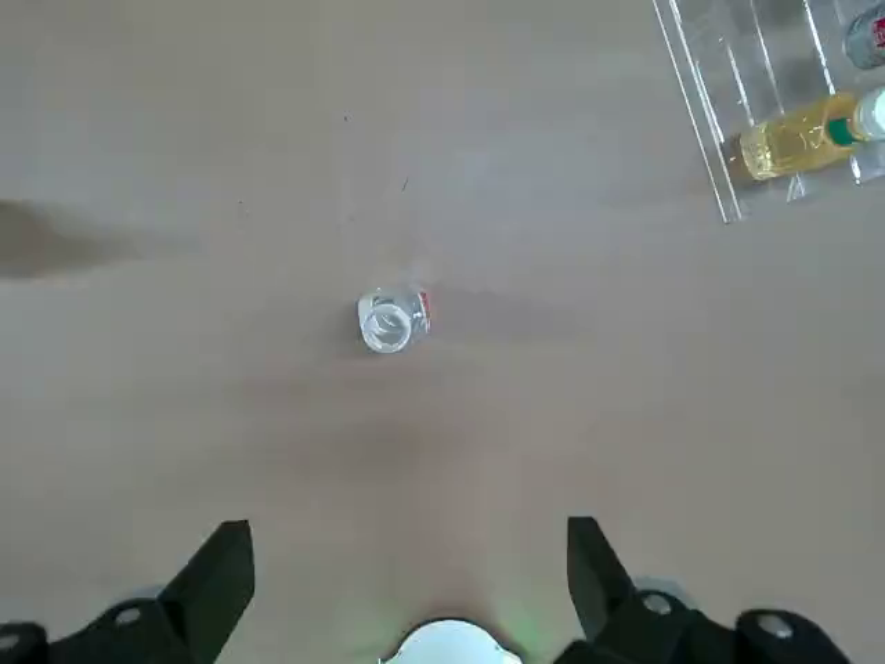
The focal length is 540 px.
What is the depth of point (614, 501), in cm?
67.8
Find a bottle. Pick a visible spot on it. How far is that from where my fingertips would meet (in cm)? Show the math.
Where the fingertips would meet: pixel (414, 522), depth ≈ 15.6 cm
Bottle: pixel (819, 134), depth ≈ 49.9 cm
Forward = object depth - fingertip depth = 49.9 - 15.6 = 34.3 cm
Right of the fingertips ≈ 36.1 cm
Down from the fingertips ≈ -24.2 cm
Distance = sqrt(forward^2 + right^2 + down^2) = sqrt(34.3^2 + 36.1^2 + (-24.2)^2) = 55.4 cm
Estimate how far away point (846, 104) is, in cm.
47.0
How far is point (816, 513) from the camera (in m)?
0.679
